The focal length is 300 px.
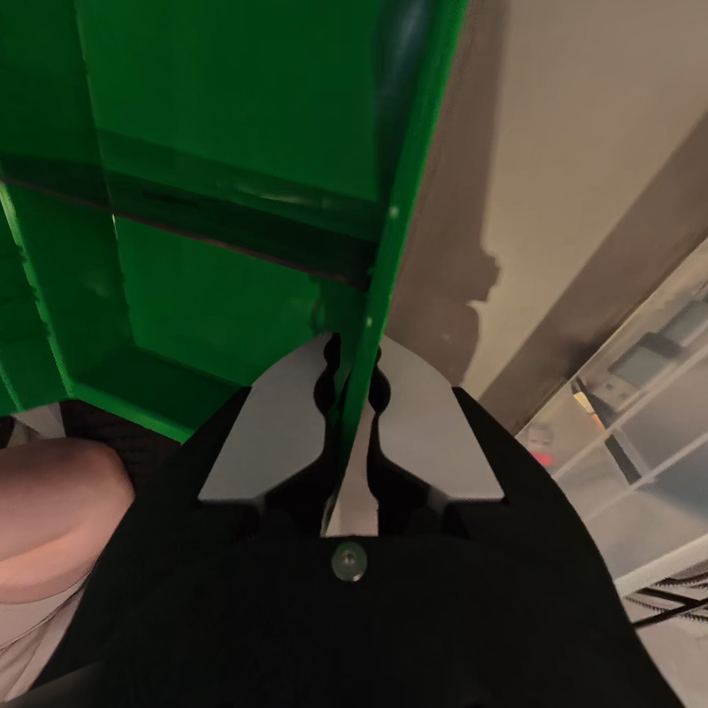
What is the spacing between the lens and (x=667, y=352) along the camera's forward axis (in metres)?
0.12

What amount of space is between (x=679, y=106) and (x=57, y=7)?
0.27 m

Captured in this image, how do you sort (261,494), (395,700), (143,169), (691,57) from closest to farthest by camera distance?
1. (395,700)
2. (261,494)
3. (691,57)
4. (143,169)

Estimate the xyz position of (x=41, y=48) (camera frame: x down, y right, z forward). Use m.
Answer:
(-0.143, -0.146, 0.139)

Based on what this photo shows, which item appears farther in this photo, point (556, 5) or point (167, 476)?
point (556, 5)

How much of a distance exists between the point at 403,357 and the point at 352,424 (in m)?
0.03

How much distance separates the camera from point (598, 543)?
92 millimetres

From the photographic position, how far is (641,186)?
11.8cm

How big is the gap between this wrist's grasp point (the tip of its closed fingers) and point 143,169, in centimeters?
15.3

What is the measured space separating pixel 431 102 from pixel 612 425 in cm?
12.6

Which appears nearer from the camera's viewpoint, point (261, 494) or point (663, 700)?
point (663, 700)

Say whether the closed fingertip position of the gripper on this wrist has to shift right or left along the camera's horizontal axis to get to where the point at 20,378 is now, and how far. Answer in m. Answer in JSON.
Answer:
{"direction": "left", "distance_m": 0.195}

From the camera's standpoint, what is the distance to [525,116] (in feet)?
0.39

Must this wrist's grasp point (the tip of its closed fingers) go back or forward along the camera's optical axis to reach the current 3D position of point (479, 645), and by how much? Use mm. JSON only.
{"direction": "back", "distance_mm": 104}

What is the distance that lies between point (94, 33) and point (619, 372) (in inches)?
11.57

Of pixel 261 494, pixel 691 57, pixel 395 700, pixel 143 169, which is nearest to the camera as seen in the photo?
pixel 395 700

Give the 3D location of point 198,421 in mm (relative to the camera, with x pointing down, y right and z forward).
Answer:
(44, -102, 195)

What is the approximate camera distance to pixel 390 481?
7.0cm

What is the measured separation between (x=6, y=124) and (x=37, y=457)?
273mm

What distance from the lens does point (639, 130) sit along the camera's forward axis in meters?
0.11

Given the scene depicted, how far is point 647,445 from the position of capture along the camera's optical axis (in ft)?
0.31

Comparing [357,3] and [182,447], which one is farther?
[357,3]

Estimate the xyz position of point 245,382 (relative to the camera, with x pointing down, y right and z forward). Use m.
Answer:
(0.021, -0.079, 0.216)

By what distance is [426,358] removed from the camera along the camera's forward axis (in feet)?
0.58

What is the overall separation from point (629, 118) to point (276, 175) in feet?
0.48

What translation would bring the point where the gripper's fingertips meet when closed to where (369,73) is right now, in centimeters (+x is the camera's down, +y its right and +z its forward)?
(-11.1, 0.8, -2.1)

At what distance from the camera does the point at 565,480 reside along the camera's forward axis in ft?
0.40
